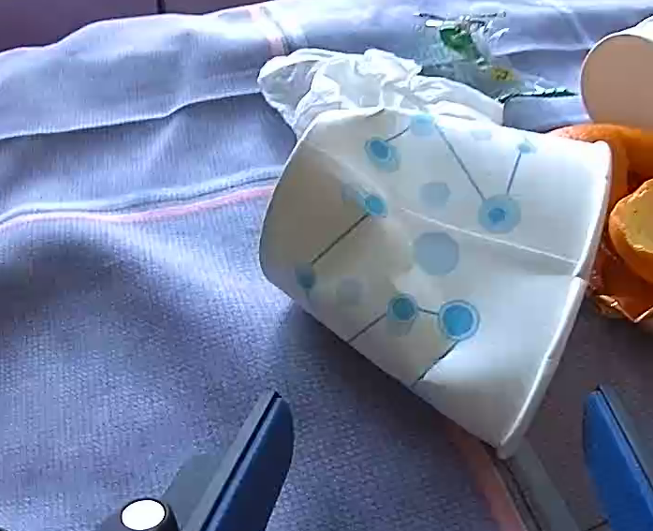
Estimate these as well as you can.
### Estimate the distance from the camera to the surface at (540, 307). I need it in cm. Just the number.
12.1

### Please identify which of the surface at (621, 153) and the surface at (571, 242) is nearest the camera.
surface at (571, 242)

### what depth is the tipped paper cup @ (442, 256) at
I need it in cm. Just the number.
13.1

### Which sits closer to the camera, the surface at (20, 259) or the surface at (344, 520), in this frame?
surface at (344, 520)

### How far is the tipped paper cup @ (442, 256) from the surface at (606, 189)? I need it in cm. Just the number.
4.5

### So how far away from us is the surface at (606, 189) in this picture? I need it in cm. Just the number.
12.9

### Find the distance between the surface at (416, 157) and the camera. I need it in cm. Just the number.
14.3

